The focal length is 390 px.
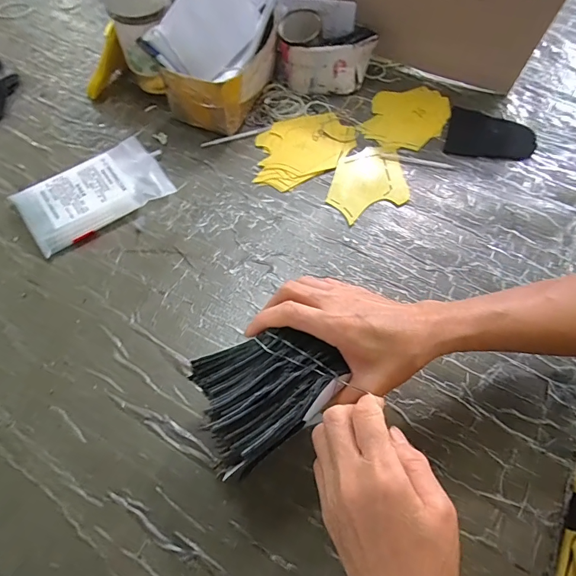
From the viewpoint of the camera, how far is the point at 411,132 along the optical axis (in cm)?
55.7

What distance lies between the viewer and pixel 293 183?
52.3 centimetres

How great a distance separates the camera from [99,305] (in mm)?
446

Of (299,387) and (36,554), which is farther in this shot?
(36,554)

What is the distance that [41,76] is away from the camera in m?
0.613

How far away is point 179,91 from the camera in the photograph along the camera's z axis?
515 millimetres

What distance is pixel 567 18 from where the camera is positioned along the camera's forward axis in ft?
2.244

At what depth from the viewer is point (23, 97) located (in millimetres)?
591

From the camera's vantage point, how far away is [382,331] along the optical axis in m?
0.290

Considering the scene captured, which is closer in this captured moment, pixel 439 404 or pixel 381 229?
pixel 439 404

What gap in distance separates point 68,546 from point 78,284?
0.257 meters

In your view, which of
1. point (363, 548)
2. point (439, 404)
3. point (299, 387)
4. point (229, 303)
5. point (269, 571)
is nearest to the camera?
point (363, 548)

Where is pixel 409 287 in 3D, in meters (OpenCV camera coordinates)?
(0.144, -0.001, 0.453)

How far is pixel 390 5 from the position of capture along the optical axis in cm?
54.8

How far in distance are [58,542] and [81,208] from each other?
1.129 ft

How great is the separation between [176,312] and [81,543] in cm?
22.0

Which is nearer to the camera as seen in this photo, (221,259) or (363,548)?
(363,548)

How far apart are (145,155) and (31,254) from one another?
0.612ft

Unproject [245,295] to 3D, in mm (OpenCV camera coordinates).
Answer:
(-48, 8, 452)

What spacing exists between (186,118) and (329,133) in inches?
8.22

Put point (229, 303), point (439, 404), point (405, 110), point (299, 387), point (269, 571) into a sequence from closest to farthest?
point (299, 387) < point (269, 571) < point (439, 404) < point (229, 303) < point (405, 110)

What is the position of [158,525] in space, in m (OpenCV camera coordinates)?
(-0.112, 0.206, 0.350)

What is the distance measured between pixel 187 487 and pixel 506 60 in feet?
2.361
